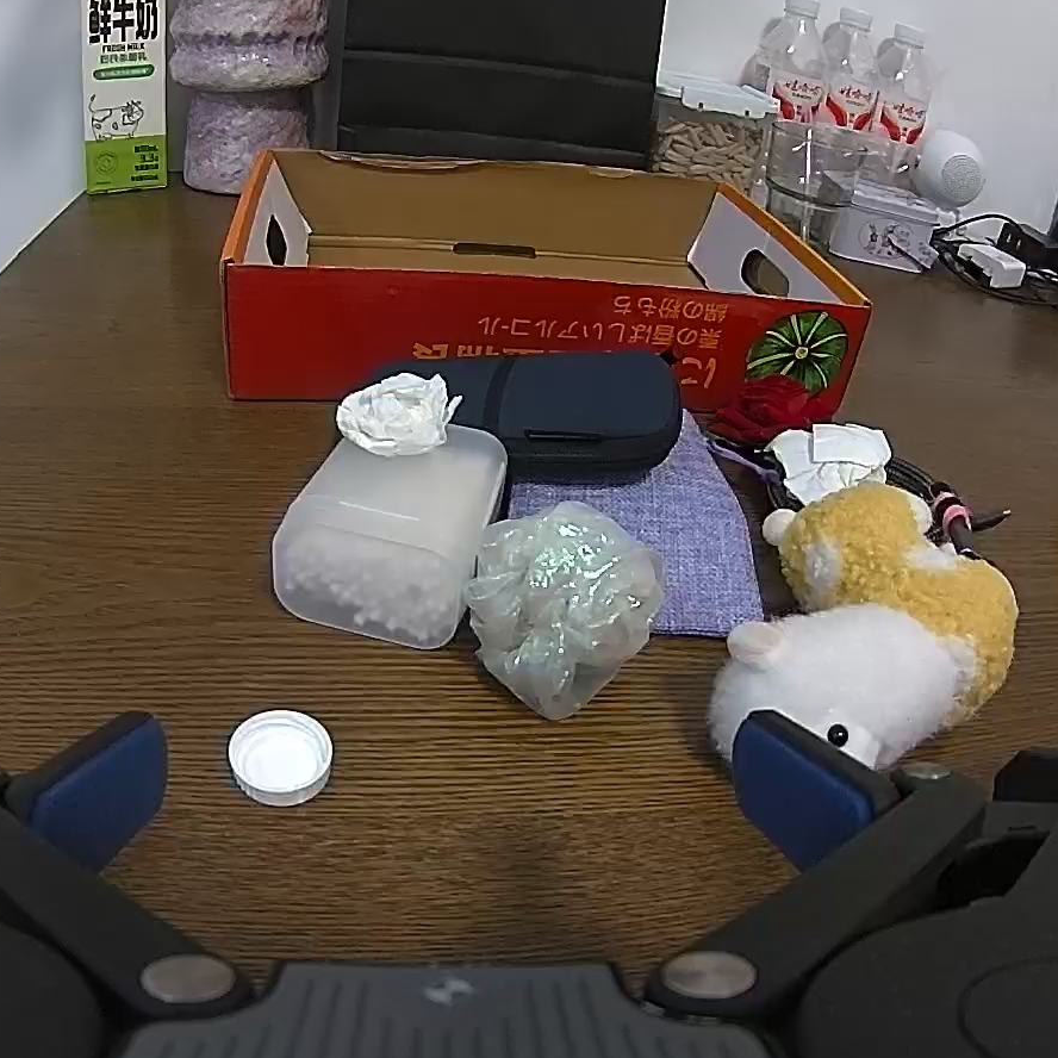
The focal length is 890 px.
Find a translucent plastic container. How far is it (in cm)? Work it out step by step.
Pixel: (389, 537)
Endpoints: (356, 632), (403, 456)
Apparent size = sqrt((403 - 356)**2 + (632 - 456)**2) = 182 px
Actual size ~ 6.4 cm
Depth = focal length * actual size / apparent size = 890 * 6.4 / 182 = 31.3 cm
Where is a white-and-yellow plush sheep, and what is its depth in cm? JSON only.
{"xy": [877, 633], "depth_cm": 25.4}
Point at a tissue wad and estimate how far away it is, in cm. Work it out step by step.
Pixel: (397, 415)
Endpoints: (349, 441), (449, 395)
Apparent size = sqrt((449 - 349)**2 + (441 - 395)**2) = 110 px
Actual size ~ 4.1 cm
Depth = focal length * actual size / apparent size = 890 * 4.1 / 110 = 33.2 cm
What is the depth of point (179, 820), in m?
0.238
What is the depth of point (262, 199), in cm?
49.8
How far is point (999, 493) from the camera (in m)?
0.429
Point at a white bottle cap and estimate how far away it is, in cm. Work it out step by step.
Pixel: (281, 758)
Endpoints: (226, 758), (333, 758)
Apparent size = 333 - 226 = 107 px
Actual size ~ 3.2 cm
Depth = focal length * actual size / apparent size = 890 * 3.2 / 107 = 26.6 cm
